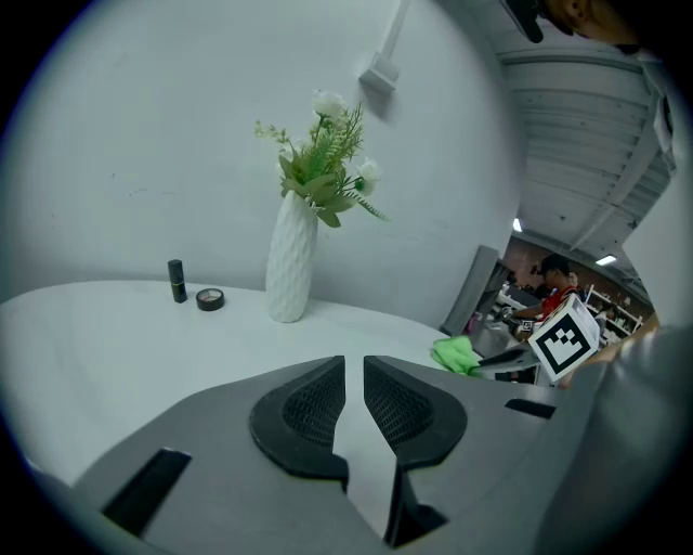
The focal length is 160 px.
Euclidean distance the cloth at (456, 352) to the surface at (283, 340) (cm): 29.0
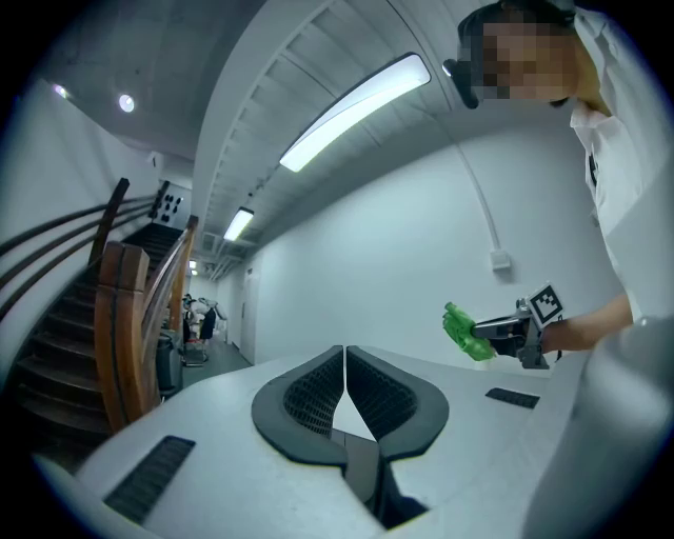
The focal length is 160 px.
Euclidean distance the surface at (230, 262) to the cloth at (463, 331) (cm): 492.9
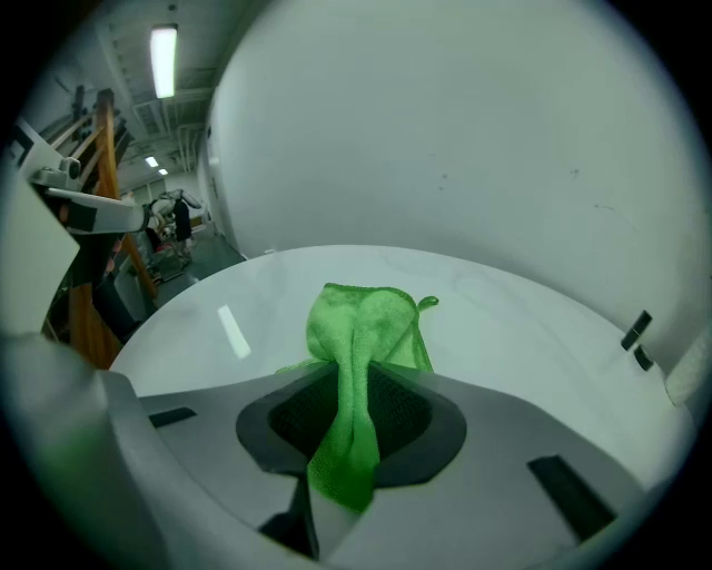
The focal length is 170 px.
Euclidean distance the tabletop at (500, 334) to the surface at (460, 190) (cm): 27.1
